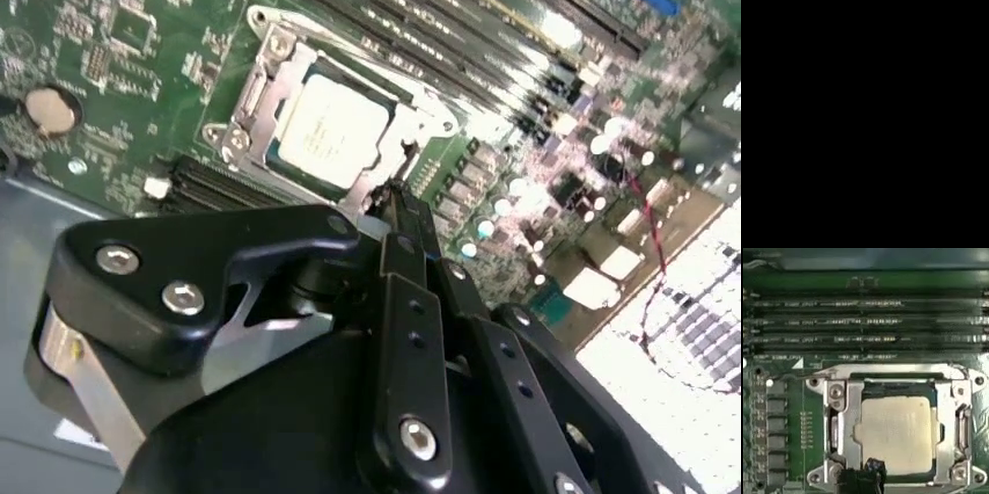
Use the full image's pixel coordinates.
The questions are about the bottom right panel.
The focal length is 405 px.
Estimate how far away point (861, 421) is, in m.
0.226
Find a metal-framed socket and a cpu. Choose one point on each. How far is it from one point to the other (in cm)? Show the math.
Metal-framed socket: at (836, 430), depth ~ 22.7 cm
Cpu: at (894, 432), depth ~ 22.4 cm
Gap across the image ~ 3.2 cm
Depth gap = 22.7 - 22.4 = 0.3 cm
Straight-line distance = sqrt(gap across the image**2 + depth gap**2) = sqrt(3.2**2 + 0.3**2) = 3.2 cm
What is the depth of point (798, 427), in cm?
23.4
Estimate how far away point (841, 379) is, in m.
0.230
